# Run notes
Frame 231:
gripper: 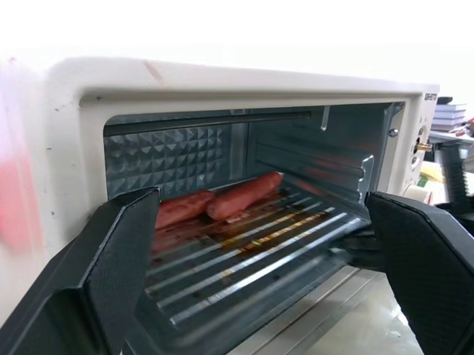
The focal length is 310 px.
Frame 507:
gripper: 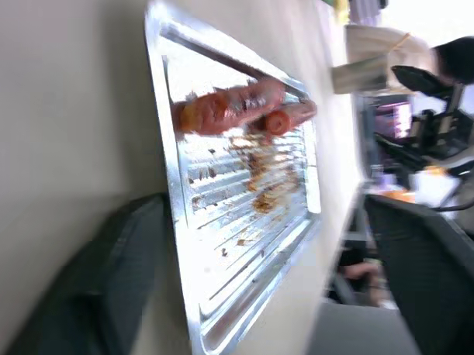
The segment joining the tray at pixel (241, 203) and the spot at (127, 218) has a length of 0.086 metres.
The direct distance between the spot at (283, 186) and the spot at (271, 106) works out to 0.075 metres.
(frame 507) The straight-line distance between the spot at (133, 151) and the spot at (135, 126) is 0.008 metres.
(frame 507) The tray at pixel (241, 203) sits 0.161 metres from the camera.
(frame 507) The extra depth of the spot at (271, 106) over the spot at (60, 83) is 0.082 metres.
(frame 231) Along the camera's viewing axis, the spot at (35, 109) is 0.082 metres out.
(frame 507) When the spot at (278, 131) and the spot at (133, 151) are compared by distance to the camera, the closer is the spot at (133, 151).
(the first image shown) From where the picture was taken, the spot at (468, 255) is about 0.062 metres away.
